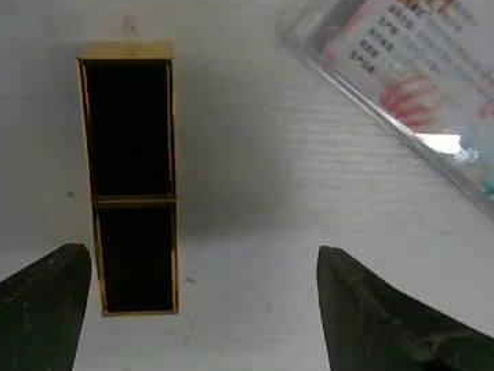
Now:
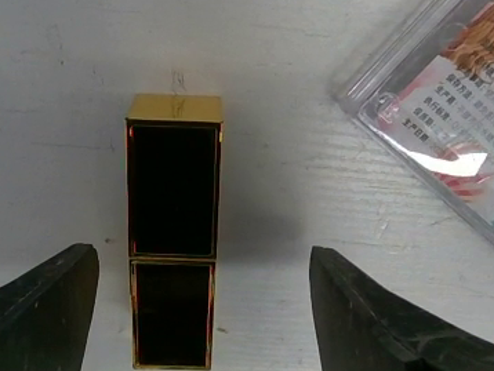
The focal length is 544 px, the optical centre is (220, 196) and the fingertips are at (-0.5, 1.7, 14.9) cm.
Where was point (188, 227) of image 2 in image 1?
[146, 167]
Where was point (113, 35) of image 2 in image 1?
out of view
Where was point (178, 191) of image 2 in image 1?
[135, 131]
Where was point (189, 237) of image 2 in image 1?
[148, 178]
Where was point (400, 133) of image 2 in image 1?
[348, 66]
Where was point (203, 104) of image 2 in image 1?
[155, 47]
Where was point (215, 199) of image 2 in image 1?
[171, 133]
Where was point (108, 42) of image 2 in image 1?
out of view
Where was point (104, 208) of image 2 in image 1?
[64, 162]
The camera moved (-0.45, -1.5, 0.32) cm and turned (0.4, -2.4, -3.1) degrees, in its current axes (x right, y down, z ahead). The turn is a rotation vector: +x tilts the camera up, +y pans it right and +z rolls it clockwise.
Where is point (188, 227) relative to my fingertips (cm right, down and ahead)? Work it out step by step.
Match in image 1: (146, 167)
Lens distortion: small
With the camera's turn undone = (146, 167) rotated by (-0.4, 2.4, 3.1) degrees = (171, 168)
Disparity in y = 168 - 227 = -59 px
Pixels from centre = 168 - 196 = -28 px
Depth = (focal length * move down - pixels from centre * move ahead) / disparity = (544 * (-1.5) - (-28) * 0.32) / (-59) = (-816 - (-8.96)) / (-59) = -807.04 / (-59) = 13.7 cm
Right of the camera = (x - centre x) * depth / focal length = (188 - 220) * 13.7 / 544 = -0.8 cm
Down from the camera = (y - centre y) * depth / focal length = (227 - 196) * 13.7 / 544 = 0.8 cm
Offset = (right, down, depth) - fingertips = (-0.8, 0.8, 13.7) - (-0.5, 1.7, 14.9) = (-0.3, -0.9, -1.2) cm
Between the fingers? maybe
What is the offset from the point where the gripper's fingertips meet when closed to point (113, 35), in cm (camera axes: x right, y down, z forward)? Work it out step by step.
Match in image 1: out of view, so can't triangulate
Estimated depth: about 13.8 cm
Right of the camera = (x - centre x) * depth / focal length = (113 - 220) * 13.8 / 544 = -2.7 cm
Down from the camera = (y - centre y) * depth / focal length = (35 - 196) * 13.8 / 544 = -4.1 cm
Offset = (right, down, depth) - fingertips = (-2.7, -4.1, 13.8) - (-0.5, 1.7, 14.9) = (-2.2, -5.8, -1.1) cm
Between the fingers? no
